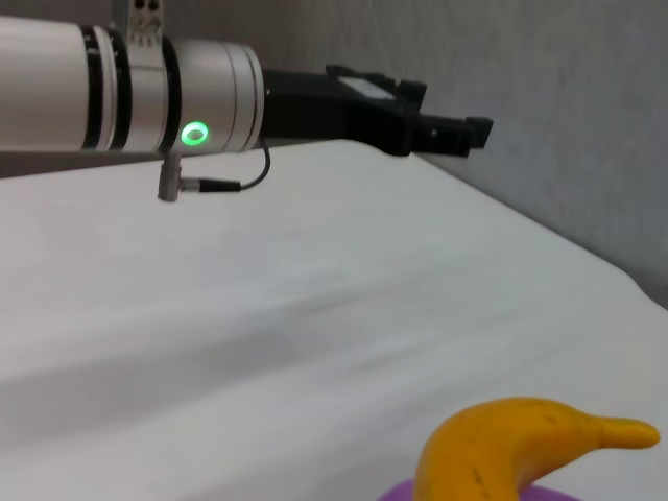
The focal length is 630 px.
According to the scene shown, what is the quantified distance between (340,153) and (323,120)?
1.604ft

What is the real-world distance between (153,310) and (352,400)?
0.576ft

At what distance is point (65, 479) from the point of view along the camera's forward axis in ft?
1.205

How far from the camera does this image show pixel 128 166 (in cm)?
71.2

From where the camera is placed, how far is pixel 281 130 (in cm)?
33.1

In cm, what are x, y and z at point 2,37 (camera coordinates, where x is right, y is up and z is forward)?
(-13.7, 8.7, 25.7)

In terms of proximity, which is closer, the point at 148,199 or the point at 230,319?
the point at 230,319

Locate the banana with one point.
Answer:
[522, 450]

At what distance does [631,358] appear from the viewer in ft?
1.733

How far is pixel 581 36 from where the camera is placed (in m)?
0.622

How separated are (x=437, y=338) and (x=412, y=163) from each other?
358 millimetres

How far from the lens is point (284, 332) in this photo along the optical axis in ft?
1.654

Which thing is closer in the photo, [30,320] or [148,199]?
[30,320]

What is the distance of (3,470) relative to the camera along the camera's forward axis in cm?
36.5

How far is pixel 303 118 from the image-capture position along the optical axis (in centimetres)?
33.2

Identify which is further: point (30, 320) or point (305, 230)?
point (305, 230)

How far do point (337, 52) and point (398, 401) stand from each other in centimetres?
58.8

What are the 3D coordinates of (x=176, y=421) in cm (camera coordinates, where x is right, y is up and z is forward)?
(-10.7, -11.0, 41.4)
